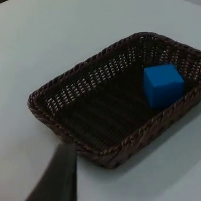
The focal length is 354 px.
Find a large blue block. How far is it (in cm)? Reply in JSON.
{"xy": [164, 85], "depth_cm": 55.9}
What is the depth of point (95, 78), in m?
0.639
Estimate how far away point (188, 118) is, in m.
0.587
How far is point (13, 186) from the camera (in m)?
0.517
